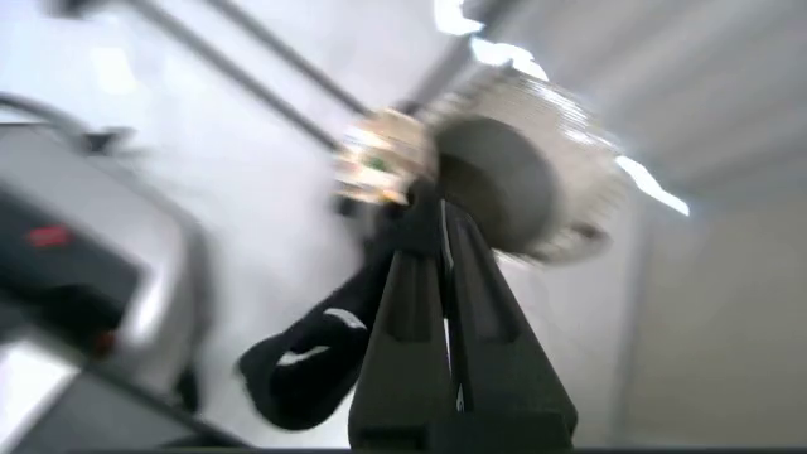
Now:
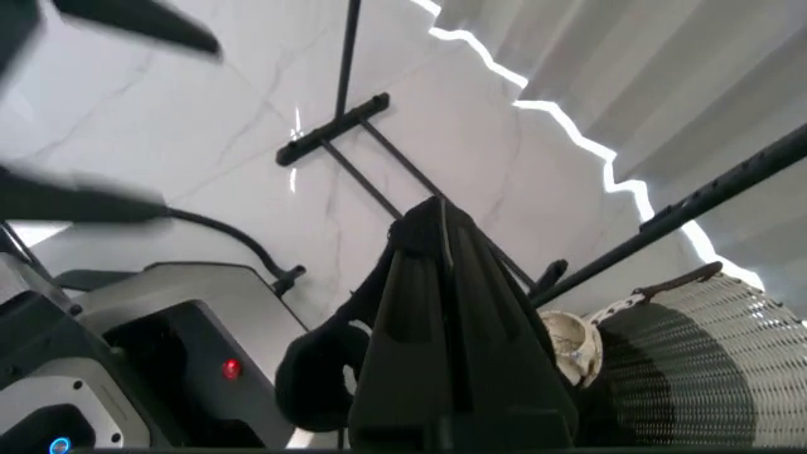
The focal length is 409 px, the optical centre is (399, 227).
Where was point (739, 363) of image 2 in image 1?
[549, 154]
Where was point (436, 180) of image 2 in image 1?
[267, 27]
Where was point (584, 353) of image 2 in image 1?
[408, 140]
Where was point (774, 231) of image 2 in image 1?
[582, 51]
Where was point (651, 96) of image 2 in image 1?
out of view
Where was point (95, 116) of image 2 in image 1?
out of view
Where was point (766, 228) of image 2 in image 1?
[576, 49]
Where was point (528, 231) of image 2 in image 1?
[373, 73]
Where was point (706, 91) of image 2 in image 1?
out of view
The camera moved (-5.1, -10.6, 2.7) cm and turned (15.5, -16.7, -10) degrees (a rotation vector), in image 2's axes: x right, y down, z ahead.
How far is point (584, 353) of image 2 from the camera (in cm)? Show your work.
In image 1: (408, 140)
Lens distortion: small
Without the rotation = (408, 140) rotated by (-15.5, 16.7, 10) degrees = (536, 264)
Shift in y = 264 - 353 = -89 px
Pixels from centre = 264 - 227 = 37 px
Depth = (focal length * move down - pixels from centre * move ahead) / shift = (409 * (-10.6) - 37 * 2.7) / (-89) = (-4335.4 - 99.9) / (-89) = -4435.3 / (-89) = 49.8 cm
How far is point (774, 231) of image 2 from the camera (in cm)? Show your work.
In image 1: (582, 51)
Lens distortion: too large to triangulate
Depth ≈ 117.5 cm
